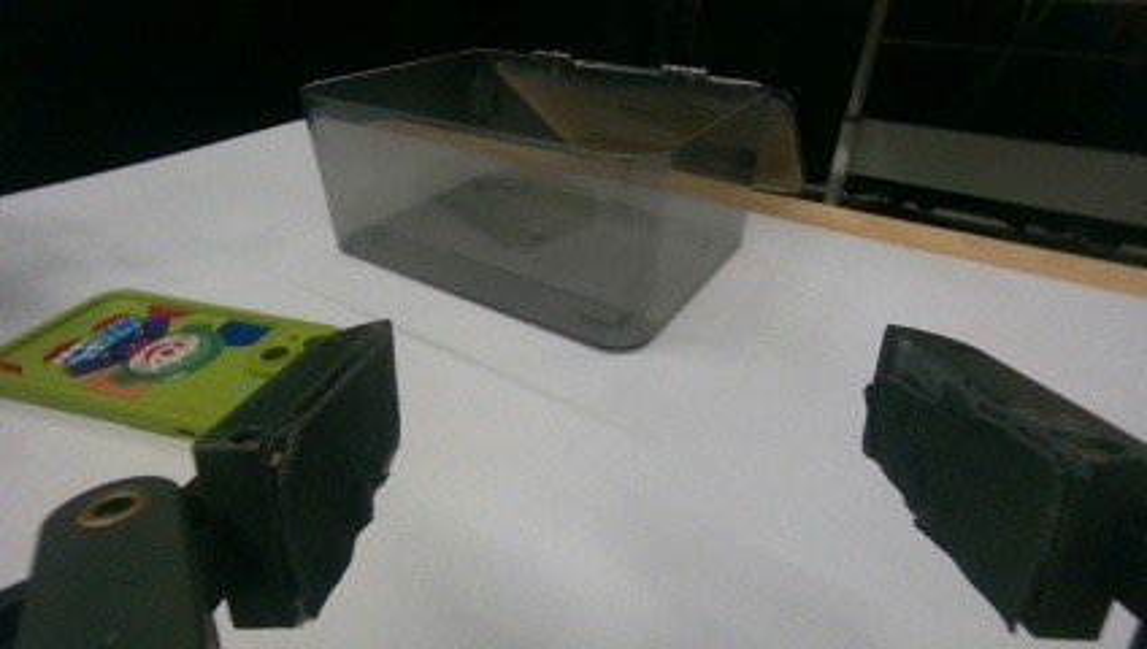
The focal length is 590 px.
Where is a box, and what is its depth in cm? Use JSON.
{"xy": [512, 160], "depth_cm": 26.2}
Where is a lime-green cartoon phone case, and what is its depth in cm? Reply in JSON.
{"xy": [150, 361], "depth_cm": 26.2}
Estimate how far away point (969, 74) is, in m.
1.437
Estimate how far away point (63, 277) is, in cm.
34.9
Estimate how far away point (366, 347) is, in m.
0.084
